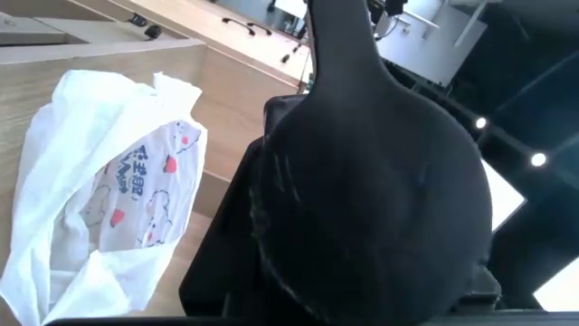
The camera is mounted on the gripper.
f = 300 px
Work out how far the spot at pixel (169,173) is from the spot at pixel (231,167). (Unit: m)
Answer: 0.362 metres.
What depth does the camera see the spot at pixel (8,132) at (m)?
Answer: 0.279 metres.
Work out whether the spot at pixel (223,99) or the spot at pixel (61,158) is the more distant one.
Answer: The spot at pixel (223,99).
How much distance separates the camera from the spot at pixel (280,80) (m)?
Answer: 0.748 metres.
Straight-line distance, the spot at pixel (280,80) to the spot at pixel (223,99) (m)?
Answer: 0.160 metres.
